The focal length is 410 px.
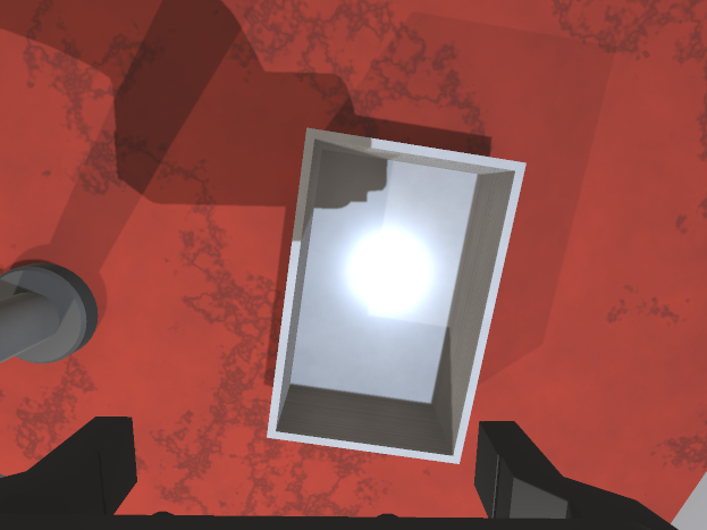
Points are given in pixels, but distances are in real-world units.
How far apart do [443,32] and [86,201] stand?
340 mm

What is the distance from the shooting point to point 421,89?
0.35 metres

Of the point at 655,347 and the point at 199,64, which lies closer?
the point at 199,64

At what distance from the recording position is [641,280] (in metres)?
0.38

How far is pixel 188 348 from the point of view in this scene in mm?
392

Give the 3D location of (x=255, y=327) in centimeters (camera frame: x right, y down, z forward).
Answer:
(-9.2, 5.9, 38.8)

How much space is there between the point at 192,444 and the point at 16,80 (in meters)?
0.36

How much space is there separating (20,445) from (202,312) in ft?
0.76

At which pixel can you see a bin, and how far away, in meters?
[389, 294], 0.380 meters

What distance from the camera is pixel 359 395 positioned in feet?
1.30

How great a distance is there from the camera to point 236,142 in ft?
1.18

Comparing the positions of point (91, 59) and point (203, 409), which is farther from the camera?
point (203, 409)

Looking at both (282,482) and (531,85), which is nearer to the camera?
(531,85)

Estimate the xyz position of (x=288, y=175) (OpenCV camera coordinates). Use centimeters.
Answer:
(-5.7, -7.9, 36.4)

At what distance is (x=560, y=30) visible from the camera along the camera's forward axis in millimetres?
344

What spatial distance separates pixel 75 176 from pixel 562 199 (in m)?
0.43

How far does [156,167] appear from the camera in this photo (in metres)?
0.36

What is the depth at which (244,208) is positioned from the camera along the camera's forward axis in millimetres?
368
